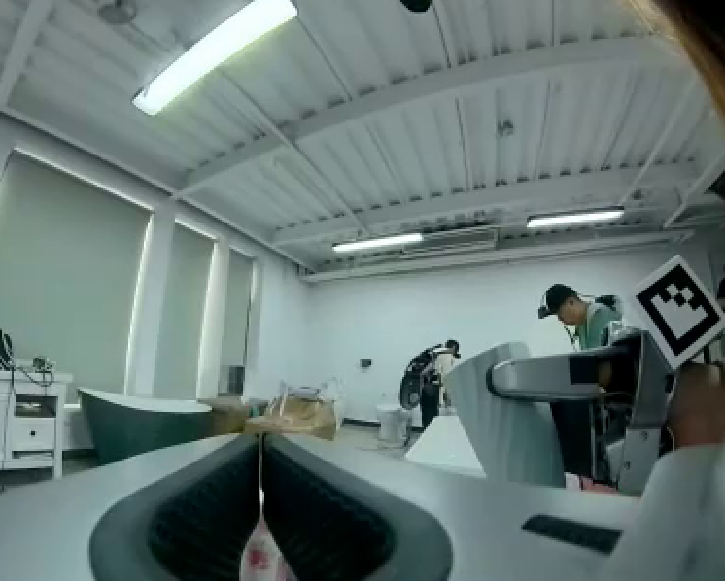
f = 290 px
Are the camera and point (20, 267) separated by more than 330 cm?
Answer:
No.
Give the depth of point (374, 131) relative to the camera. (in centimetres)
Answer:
268.3
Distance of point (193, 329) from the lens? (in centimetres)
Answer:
346.7
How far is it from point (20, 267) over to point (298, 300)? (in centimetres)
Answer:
454.6
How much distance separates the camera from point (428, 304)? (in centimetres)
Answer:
530.4
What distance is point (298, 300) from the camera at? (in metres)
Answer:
5.622
